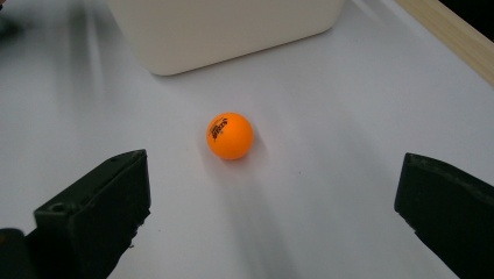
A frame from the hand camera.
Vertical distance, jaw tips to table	0.108 metres
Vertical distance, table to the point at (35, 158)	0.000 metres
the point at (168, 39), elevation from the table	0.051 metres
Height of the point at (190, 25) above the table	0.060 metres
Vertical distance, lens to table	0.209 metres
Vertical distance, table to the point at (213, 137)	0.032 metres
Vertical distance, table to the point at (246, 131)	0.031 metres
